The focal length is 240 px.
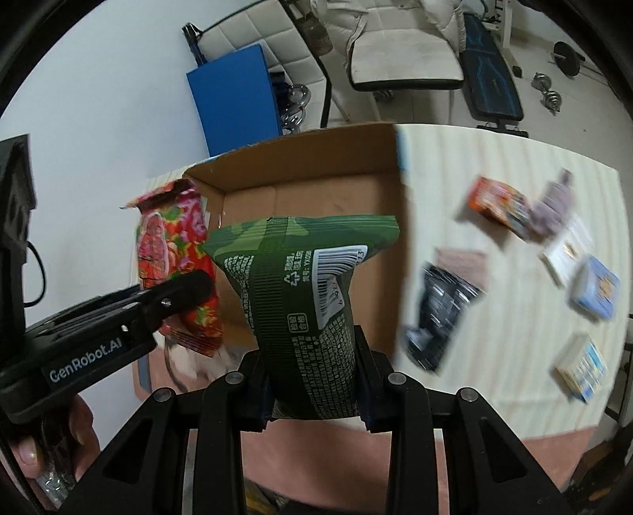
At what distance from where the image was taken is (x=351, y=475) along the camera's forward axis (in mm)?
300

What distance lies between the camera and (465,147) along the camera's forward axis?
0.891ft

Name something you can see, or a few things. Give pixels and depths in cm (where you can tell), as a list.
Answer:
- black pack [439,312]: 27.3 cm
- orange pack [496,200]: 22.2 cm
- striped tabletop [503,166]: 24.8 cm
- green pack [304,300]: 7.1 cm
- blue pack [596,291]

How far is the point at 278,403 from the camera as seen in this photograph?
0.087m

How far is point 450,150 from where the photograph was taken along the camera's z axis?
28.2cm

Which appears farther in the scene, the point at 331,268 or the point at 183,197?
the point at 183,197

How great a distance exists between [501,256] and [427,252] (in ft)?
0.349

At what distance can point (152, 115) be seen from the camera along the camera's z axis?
1.788 ft

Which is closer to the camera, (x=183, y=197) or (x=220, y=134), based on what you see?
(x=183, y=197)

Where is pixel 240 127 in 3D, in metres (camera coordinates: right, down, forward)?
(-0.258, -0.506, 0.736)

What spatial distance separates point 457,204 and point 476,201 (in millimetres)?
40

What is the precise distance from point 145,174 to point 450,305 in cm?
84.7

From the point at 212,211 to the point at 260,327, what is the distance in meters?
0.391

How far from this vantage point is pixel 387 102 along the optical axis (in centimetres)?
103.9

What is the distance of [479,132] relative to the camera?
261mm

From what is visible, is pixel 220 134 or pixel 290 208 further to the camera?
pixel 220 134

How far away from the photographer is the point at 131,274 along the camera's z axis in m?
0.590

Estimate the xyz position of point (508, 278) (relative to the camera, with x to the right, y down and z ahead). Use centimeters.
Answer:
(25.4, 1.2, 24.4)
